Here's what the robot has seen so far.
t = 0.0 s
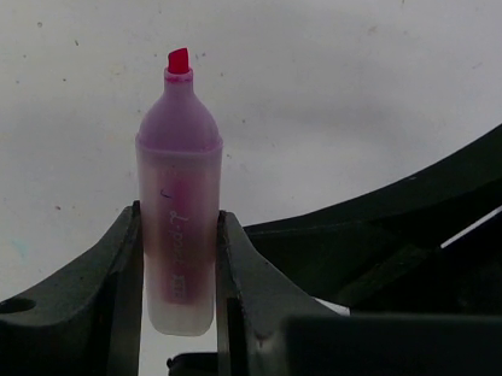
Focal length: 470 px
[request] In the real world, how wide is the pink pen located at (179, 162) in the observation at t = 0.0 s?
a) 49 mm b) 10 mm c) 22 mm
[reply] c) 22 mm
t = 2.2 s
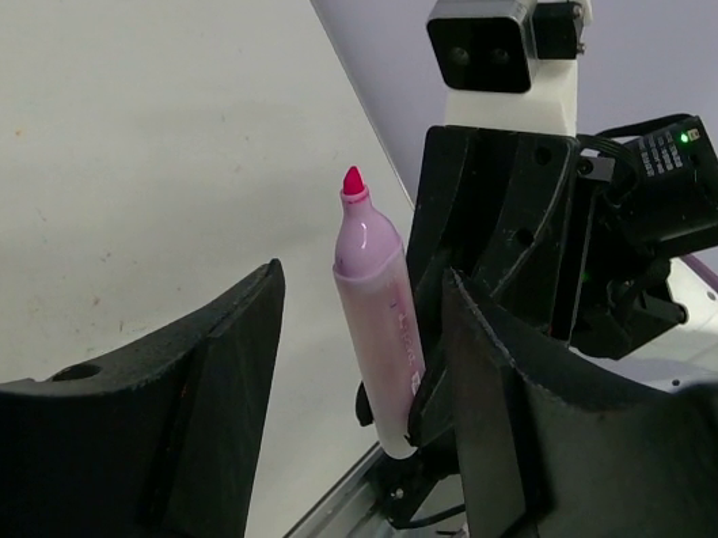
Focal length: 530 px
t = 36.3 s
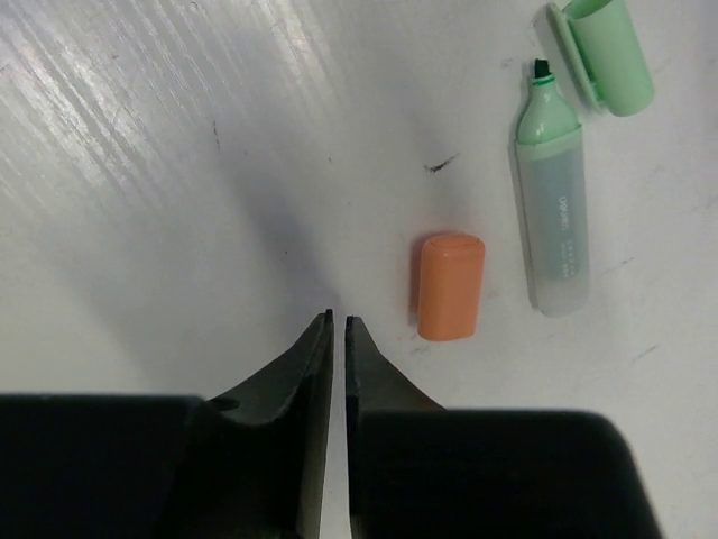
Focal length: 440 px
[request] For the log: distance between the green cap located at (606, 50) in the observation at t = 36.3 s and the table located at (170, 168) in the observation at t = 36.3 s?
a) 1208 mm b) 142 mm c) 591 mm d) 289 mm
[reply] b) 142 mm
